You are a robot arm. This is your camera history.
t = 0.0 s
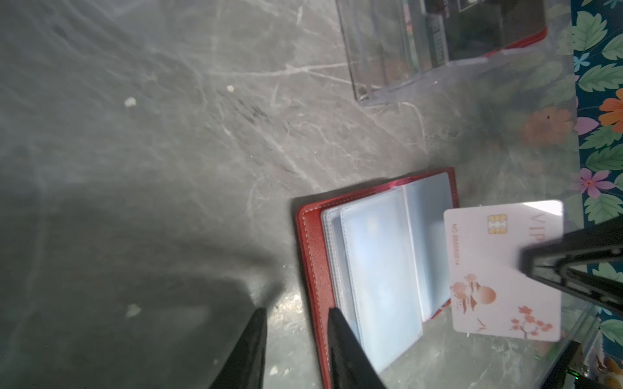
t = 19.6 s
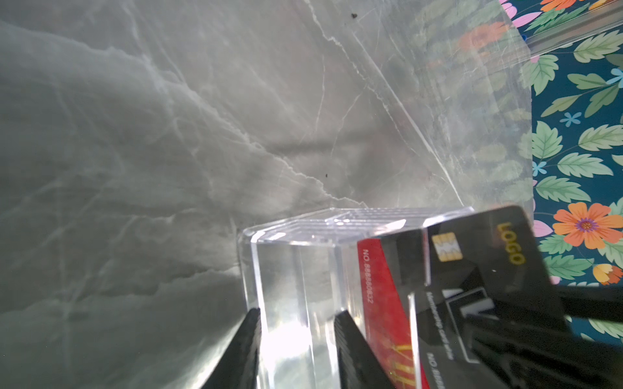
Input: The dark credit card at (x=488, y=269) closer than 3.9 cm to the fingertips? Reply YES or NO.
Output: NO
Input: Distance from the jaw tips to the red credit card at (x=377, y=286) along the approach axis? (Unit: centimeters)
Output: 1.9 cm
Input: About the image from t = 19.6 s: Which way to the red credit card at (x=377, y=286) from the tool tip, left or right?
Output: right
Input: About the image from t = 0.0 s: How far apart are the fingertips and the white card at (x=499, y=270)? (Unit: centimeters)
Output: 13.5 cm
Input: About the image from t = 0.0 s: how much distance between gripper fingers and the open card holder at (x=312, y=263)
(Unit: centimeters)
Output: 2.9 cm
